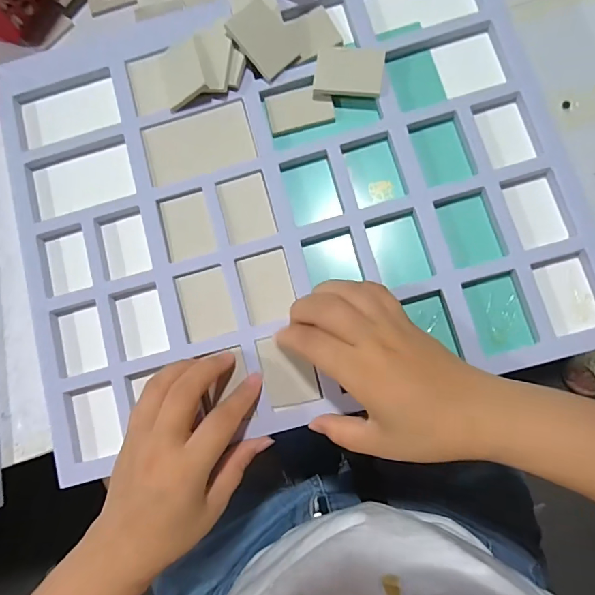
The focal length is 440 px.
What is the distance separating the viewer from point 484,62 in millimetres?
365

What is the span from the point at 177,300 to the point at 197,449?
0.385ft

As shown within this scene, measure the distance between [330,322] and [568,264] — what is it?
0.191 m

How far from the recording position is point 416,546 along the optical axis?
0.304 m

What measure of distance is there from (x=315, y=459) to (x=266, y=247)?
313 millimetres

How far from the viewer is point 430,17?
377 mm

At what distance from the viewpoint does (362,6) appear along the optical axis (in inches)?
14.72

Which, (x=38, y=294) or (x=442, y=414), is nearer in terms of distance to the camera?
(x=442, y=414)

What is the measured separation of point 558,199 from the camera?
0.338 m

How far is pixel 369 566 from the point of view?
0.292 metres

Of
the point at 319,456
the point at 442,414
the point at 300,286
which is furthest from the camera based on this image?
the point at 319,456

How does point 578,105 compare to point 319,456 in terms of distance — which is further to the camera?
point 319,456

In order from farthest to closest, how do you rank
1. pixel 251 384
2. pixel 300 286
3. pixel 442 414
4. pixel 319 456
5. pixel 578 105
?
pixel 319 456
pixel 578 105
pixel 300 286
pixel 251 384
pixel 442 414

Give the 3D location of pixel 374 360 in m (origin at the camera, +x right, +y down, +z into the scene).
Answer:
(0.046, 0.038, 0.268)

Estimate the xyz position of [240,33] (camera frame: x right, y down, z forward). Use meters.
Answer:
(-0.046, -0.212, 0.355)

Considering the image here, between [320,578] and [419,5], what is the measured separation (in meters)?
0.446

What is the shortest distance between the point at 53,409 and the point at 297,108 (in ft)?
1.007

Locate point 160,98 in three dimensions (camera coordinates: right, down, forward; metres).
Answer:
(-0.114, -0.165, 0.366)

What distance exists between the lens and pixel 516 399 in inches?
10.23

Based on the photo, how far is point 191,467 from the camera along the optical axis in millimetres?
272

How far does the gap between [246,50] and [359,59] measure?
0.091 meters

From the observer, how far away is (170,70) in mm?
362
